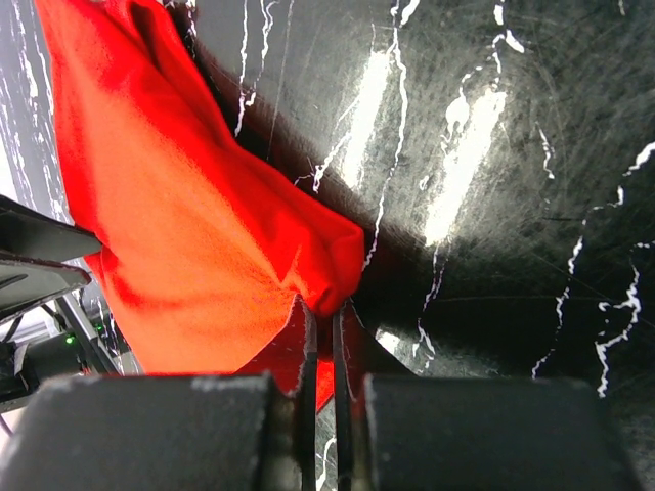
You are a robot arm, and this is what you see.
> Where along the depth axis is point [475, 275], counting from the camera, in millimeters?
110 mm
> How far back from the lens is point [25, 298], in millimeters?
275 mm
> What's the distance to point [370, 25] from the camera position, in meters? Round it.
0.11 m
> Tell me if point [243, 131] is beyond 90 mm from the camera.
yep
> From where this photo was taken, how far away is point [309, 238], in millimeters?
136 mm
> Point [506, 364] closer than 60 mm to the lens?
nope
